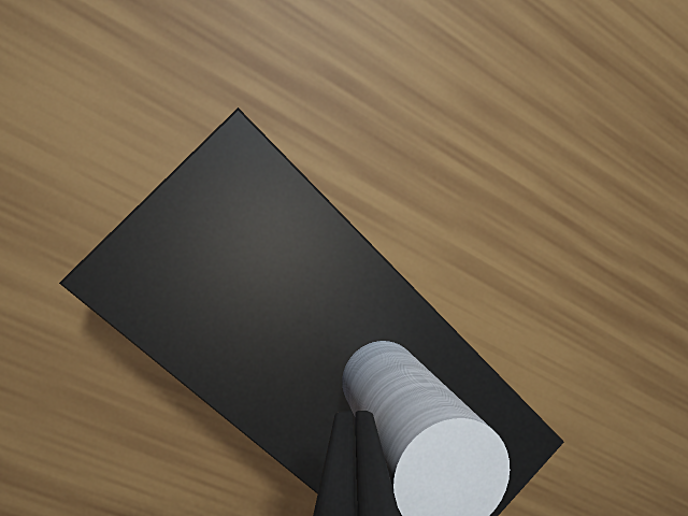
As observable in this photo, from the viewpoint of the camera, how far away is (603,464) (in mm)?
217

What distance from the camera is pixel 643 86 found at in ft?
0.65

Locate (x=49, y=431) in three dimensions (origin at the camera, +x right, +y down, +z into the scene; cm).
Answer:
(-11.1, 6.5, 16.5)

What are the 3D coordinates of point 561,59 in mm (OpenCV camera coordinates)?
(94, -86, 190)

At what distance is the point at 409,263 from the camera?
186 millimetres

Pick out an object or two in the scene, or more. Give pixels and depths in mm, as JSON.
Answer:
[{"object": "cylinder", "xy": [427, 435], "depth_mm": 93}, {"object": "box", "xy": [278, 305], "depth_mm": 142}]

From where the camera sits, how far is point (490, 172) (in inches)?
7.43

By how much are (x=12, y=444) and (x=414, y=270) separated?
0.17m

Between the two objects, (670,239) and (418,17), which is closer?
(418,17)

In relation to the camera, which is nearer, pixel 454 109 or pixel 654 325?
pixel 454 109

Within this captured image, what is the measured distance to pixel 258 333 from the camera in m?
0.14

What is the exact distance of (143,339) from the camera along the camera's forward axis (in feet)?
0.44

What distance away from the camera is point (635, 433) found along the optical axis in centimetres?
21.9

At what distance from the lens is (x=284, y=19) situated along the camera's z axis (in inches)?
6.53

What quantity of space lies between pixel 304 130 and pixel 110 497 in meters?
0.16

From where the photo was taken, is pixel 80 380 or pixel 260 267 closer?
pixel 260 267

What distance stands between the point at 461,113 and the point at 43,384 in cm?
19.5

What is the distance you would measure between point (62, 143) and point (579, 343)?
23.2 centimetres
